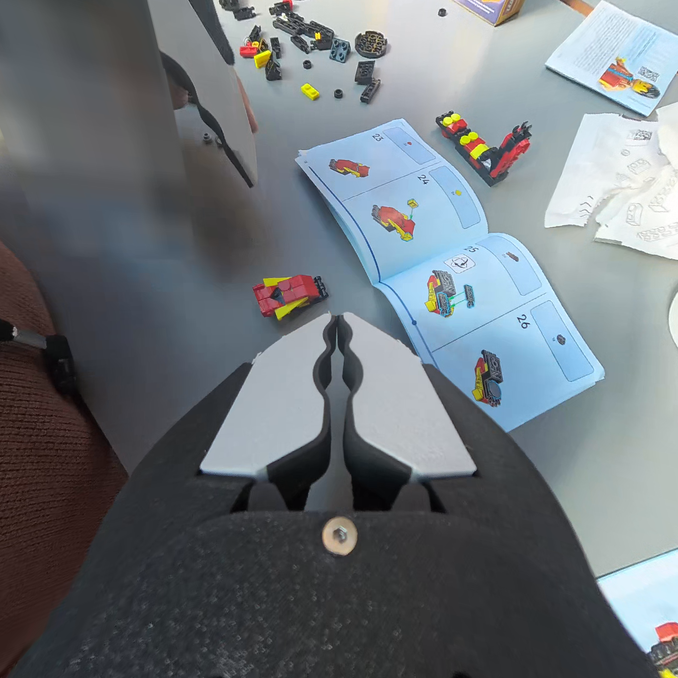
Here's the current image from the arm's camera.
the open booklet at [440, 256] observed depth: 0.210 m.
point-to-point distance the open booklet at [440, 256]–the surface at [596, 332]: 0.122 m.
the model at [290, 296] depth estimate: 0.187 m.
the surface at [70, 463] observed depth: 0.162 m.
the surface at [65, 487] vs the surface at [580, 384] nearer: The surface at [65, 487].
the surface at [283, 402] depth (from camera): 0.080 m.
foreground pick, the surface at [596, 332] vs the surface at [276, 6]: The surface at [596, 332].
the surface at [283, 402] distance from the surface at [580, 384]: 0.204 m.
